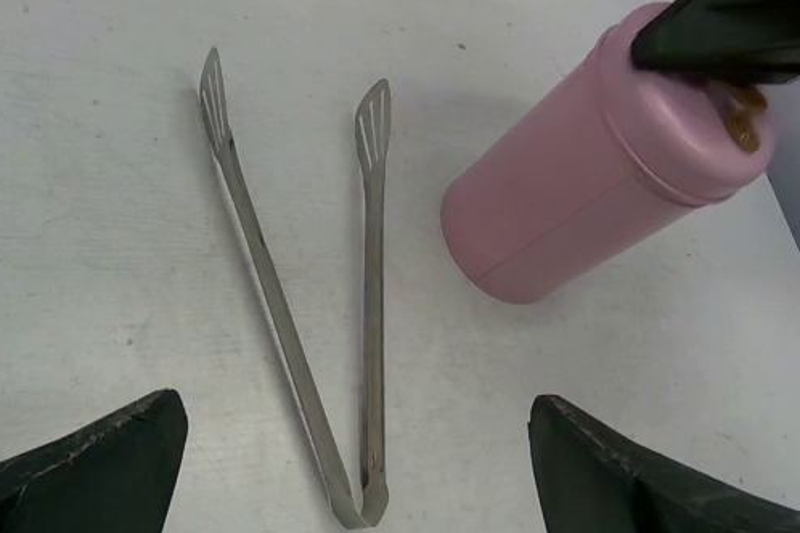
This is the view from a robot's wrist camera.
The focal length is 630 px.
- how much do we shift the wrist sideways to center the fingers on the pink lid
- The left/right gap between the gripper fingers and the pink lid measures 0.138m to the right.
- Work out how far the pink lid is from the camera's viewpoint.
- The distance between the lens and the pink lid is 0.289m.
